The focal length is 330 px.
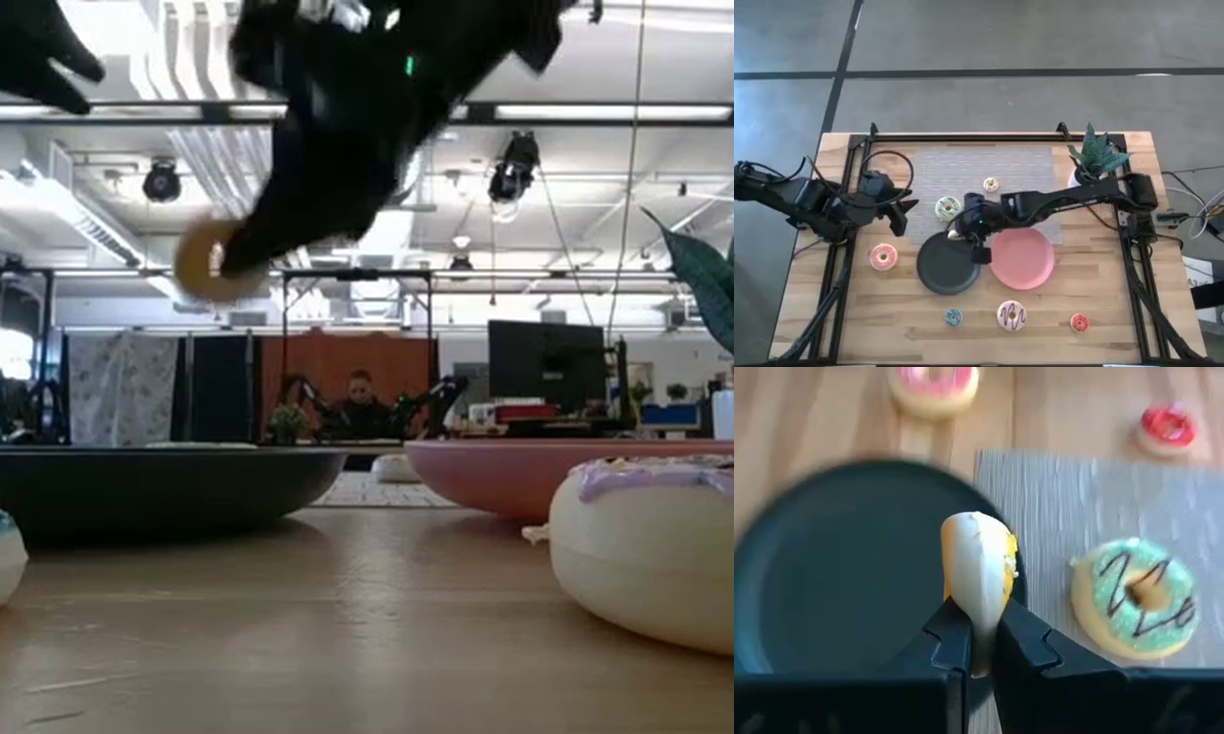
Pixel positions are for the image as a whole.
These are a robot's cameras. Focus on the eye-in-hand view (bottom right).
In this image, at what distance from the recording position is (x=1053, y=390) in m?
0.34

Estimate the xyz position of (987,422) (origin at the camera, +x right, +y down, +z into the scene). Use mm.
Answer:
(8, -119, 310)

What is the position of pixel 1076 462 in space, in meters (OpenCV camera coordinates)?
(0.087, -0.079, 0.306)

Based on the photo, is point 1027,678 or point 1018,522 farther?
point 1018,522

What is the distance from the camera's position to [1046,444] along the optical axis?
1.014 ft

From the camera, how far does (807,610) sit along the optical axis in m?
0.22

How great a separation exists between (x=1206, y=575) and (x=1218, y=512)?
0.215 feet

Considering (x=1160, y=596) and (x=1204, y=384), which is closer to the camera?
(x=1160, y=596)

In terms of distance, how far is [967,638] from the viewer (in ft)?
0.23

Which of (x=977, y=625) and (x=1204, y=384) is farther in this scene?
(x=1204, y=384)

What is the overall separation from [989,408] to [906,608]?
206mm

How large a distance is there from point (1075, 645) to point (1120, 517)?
24.5 cm

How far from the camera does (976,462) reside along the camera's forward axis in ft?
0.95

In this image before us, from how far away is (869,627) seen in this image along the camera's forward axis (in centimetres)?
21.8

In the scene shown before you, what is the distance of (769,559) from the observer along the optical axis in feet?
0.71

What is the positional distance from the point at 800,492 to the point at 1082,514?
222 mm

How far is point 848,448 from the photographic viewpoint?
0.912ft
